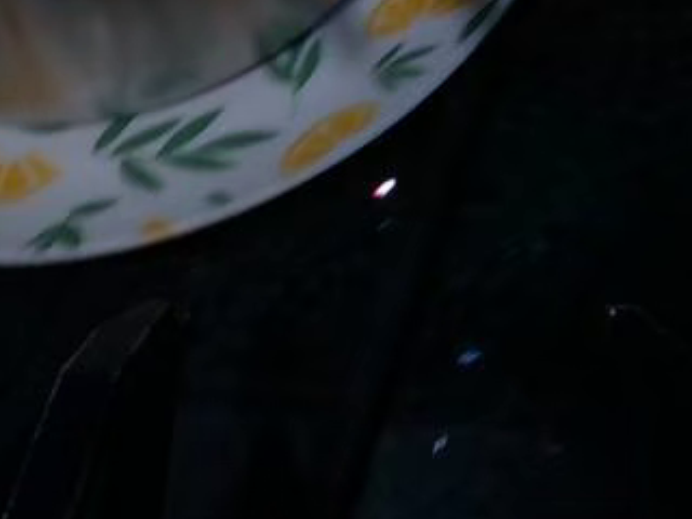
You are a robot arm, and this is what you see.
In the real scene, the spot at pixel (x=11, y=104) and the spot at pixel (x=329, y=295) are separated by 0.074 metres, point to point.
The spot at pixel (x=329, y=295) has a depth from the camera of 0.156 metres.
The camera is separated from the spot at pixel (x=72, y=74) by 0.162 metres.
